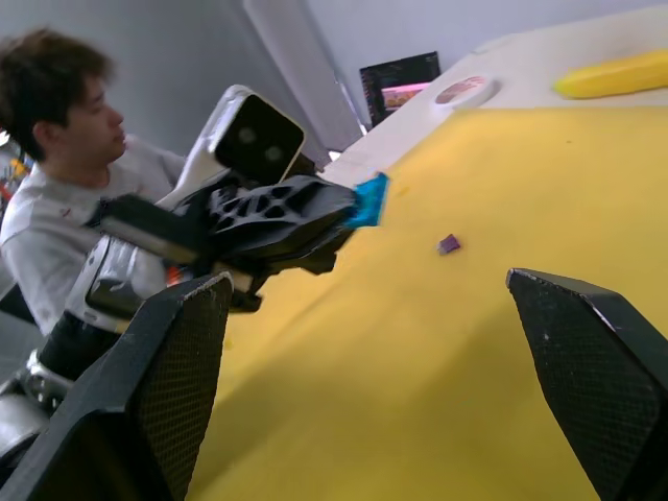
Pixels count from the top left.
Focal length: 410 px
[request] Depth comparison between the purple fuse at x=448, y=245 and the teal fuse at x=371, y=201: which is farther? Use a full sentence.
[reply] Between the purple fuse at x=448, y=245 and the teal fuse at x=371, y=201, the one lying at greater depth is the purple fuse.
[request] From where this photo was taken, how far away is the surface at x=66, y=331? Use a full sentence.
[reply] From the lens, the surface at x=66, y=331 is about 27 cm away.
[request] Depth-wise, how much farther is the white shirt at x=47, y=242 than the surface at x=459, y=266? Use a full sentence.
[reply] Compared with the surface at x=459, y=266, the white shirt at x=47, y=242 is farther from the lens by 41 cm.
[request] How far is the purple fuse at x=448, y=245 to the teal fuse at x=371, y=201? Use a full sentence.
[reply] The straight-line distance between the purple fuse at x=448, y=245 and the teal fuse at x=371, y=201 is 25 cm.
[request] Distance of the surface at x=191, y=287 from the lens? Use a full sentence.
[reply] In camera coordinates, the surface at x=191, y=287 has a depth of 8 cm.
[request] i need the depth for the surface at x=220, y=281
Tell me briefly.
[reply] The depth at the surface at x=220, y=281 is 10 cm.
